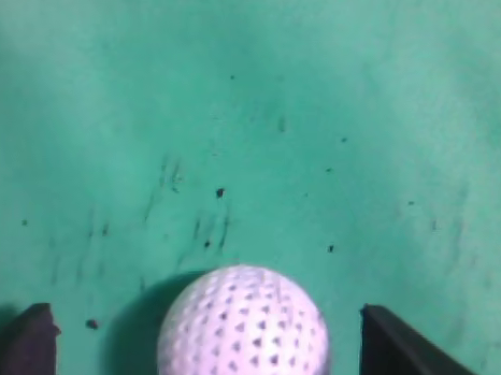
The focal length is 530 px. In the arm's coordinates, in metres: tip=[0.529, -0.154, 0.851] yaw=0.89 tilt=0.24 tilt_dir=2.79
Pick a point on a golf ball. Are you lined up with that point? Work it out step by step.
Golf ball: at (243, 357)
Where the gripper would land: (203, 291)
Gap right in the image ≈ 0.010 m
Gap up in the image ≈ -0.010 m
Image right, in the arm's axes = (cos(yaw), sin(yaw)) = (cos(0.89), sin(0.89)) = (0.629, 0.777)
Image up, in the arm's axes = (-sin(yaw), cos(yaw)) = (-0.777, 0.629)
Move = gap right × image right + gap up × image up = 0.010 × (0.629, 0.777) + (-0.010) × (-0.777, 0.629) = (0.014, 0.001) m
Goal = tip + move = (0.529, -0.154) + (0.014, 0.001) = (0.543, -0.153) m
Distance to move = √(0.014² + 0.001²) = 0.014 m
Lined up (within 0.02 m)? 0.014 < 0.02, so yes
